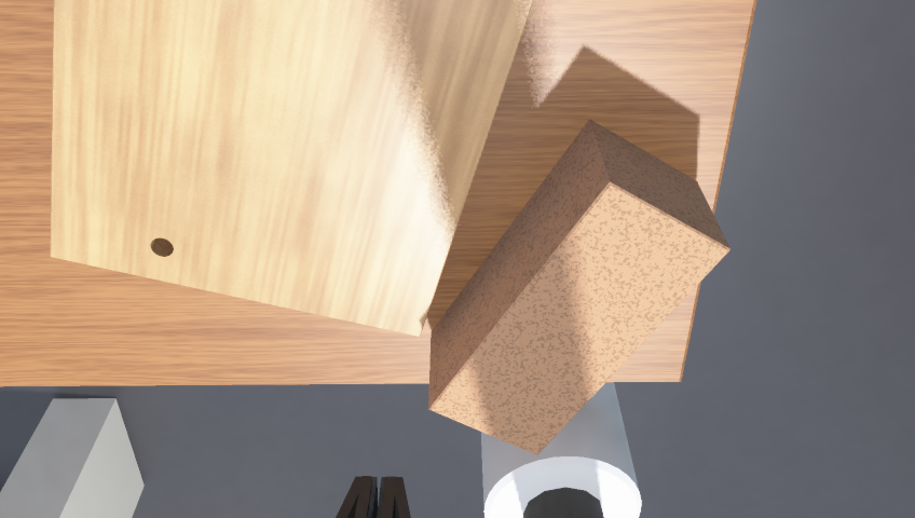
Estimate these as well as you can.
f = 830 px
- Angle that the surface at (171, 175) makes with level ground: 0 deg
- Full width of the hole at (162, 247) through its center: 0.4 inches
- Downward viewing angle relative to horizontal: 56 deg
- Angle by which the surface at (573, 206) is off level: 90 deg
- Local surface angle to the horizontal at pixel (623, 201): 0 deg
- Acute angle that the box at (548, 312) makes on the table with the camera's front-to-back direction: 31 deg
